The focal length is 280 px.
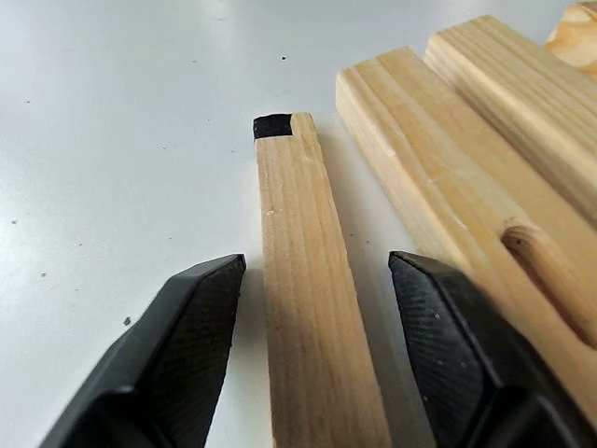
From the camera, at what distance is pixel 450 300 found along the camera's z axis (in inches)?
2.50

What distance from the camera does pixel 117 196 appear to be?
0.383ft

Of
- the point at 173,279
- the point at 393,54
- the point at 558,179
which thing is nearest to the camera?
the point at 173,279

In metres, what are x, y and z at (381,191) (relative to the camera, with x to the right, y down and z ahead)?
(0.031, -0.021, 0.118)

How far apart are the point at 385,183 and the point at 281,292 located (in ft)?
0.204

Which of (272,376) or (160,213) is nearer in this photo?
(272,376)

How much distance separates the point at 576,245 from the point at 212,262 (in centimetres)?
10.5

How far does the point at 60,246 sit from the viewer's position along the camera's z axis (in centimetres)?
10.7

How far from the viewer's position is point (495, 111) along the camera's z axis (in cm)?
11.6

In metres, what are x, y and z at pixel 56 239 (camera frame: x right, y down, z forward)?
(-0.096, -0.001, 0.108)

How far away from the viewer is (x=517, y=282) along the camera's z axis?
2.85 inches

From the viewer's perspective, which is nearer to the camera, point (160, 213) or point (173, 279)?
point (173, 279)

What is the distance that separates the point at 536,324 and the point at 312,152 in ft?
0.303

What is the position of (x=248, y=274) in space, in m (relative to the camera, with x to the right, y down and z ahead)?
(-0.022, 0.012, 0.105)

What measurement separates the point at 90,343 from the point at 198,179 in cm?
6.9

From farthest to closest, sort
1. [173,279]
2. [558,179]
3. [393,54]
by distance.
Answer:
[393,54] → [558,179] → [173,279]

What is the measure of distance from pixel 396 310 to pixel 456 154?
0.058 metres

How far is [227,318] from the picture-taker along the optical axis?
8.1cm

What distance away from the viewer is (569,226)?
0.083 metres

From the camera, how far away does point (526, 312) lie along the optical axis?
7.0 centimetres

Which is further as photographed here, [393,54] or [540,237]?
[393,54]

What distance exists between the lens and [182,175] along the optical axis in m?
0.120

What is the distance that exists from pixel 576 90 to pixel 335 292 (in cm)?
12.5
